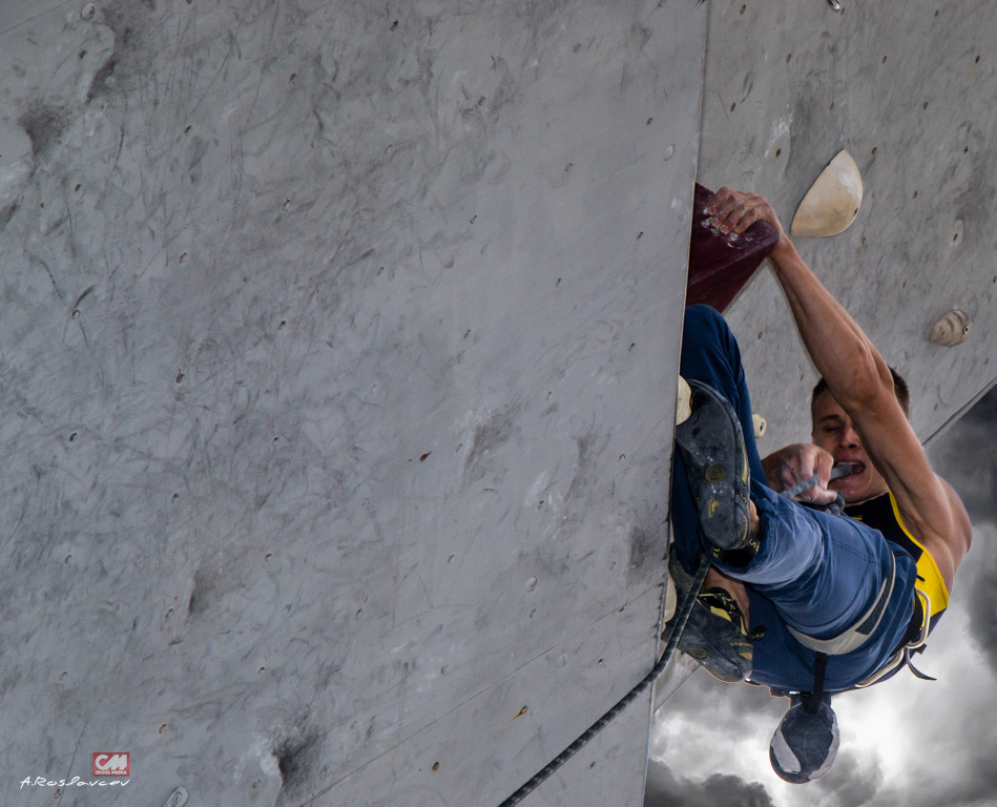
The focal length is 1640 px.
From the look of it, the maroon climbing hold at (723, 256) is 2.76 meters from the camera.
The front-to-back separation from the blue climbing pants at (791, 549) back to the yellow tank top at (902, 537) is 0.45 meters.
A straight line from the climbing shoe at (718, 471) to the cream colored climbing hold at (830, 201) would be 1.02 meters long.
